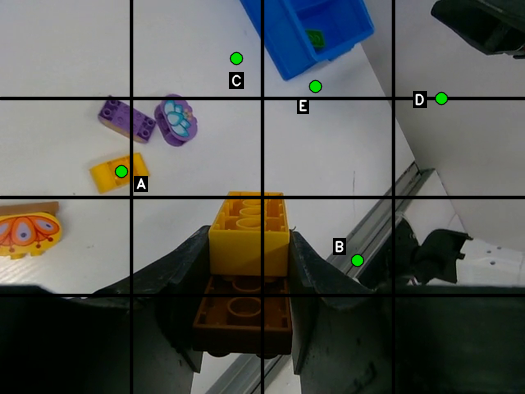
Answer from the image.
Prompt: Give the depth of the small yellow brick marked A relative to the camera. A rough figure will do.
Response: about 381 mm

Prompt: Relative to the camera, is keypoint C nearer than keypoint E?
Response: yes

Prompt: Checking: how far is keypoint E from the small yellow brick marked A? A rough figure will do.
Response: about 393 mm

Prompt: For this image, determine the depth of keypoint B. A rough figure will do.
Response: about 614 mm

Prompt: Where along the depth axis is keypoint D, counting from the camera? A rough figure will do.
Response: about 686 mm

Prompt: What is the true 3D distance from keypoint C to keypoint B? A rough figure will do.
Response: about 420 mm

